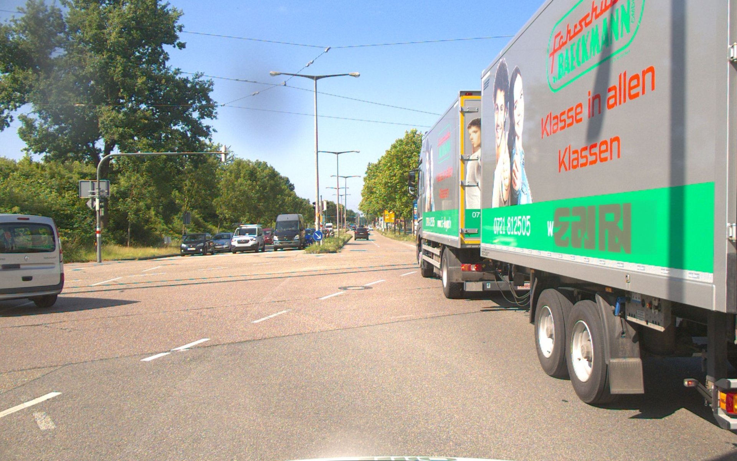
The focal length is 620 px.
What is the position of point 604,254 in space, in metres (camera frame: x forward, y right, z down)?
(4.88, 1.81, 0.21)

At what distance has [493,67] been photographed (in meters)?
8.48

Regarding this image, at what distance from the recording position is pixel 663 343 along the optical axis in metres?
4.61

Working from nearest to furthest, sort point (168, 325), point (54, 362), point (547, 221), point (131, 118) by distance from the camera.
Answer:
point (547, 221), point (54, 362), point (168, 325), point (131, 118)

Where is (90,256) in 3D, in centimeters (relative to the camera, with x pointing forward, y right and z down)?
(3498, -1605, 160)

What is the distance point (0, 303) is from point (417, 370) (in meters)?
8.15

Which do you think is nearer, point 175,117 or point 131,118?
point 131,118

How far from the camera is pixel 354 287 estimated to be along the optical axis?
1525cm

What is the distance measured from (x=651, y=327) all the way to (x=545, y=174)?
6.85 ft

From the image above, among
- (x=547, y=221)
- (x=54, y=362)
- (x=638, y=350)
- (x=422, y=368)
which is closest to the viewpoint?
(x=638, y=350)

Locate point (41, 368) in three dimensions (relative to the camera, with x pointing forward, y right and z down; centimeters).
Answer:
(726, -390, 159)

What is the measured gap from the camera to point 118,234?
2007 inches

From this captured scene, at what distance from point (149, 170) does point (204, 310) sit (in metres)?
35.1

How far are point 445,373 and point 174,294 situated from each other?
32.8 feet

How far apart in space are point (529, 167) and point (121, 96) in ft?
143

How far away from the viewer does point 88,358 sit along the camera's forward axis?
7725 mm

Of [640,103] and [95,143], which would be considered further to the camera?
[95,143]

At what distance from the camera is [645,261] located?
13.9 ft

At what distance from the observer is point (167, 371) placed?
699 centimetres

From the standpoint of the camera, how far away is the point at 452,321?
9.87m

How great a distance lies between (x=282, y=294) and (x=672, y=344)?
402 inches

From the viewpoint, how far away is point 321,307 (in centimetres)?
1177
